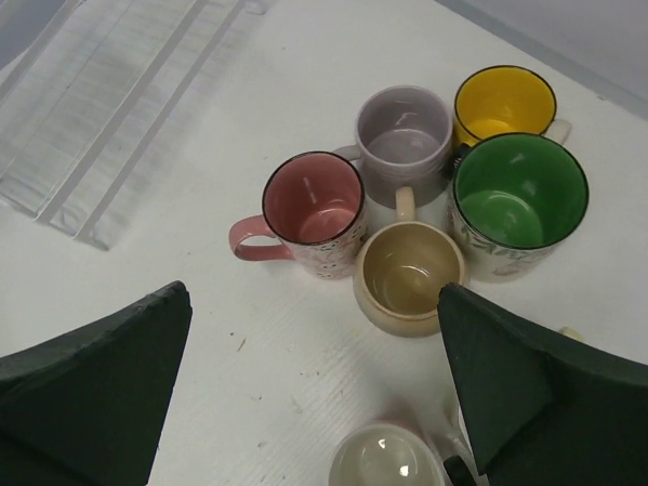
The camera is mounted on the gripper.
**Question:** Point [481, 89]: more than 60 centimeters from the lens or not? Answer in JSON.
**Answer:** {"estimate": false}

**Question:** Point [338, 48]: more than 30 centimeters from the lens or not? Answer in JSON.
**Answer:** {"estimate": true}

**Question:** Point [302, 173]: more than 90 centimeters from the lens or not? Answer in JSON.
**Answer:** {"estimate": false}

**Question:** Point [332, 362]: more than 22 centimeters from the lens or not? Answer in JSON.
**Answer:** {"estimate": true}

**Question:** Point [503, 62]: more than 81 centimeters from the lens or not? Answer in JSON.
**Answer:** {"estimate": false}

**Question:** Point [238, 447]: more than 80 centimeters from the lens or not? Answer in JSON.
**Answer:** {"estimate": false}

